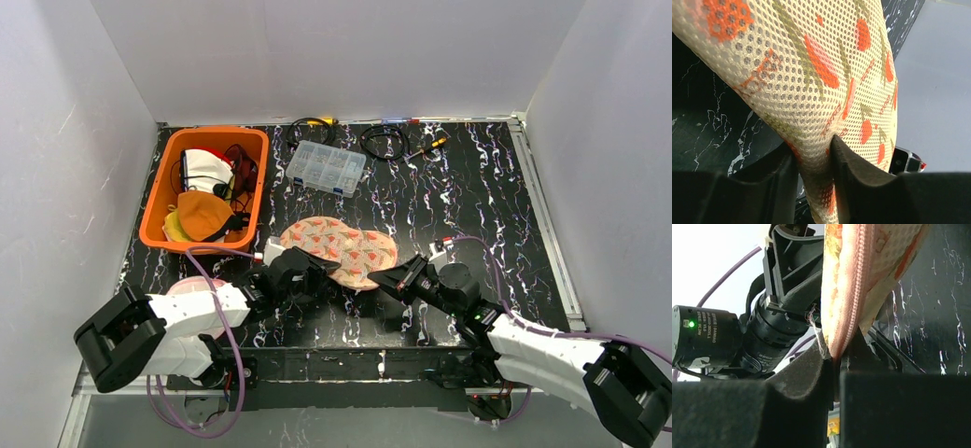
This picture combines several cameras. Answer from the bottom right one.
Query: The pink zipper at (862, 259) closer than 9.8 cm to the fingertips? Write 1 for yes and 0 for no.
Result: 1
